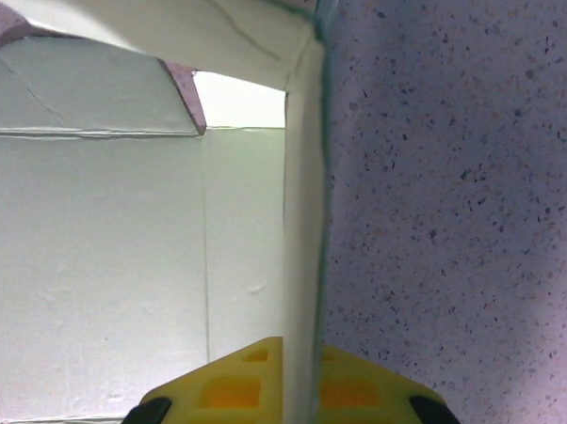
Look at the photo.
the depth at the surface at (246, 369)?

roughly 7.2cm

the depth at the surface at (266, 56)?

roughly 15.5cm

the depth at the surface at (201, 77)?

roughly 15.7cm

the depth at the surface at (410, 36)?

roughly 16.1cm

the depth at the surface at (234, 149)?

roughly 16.4cm

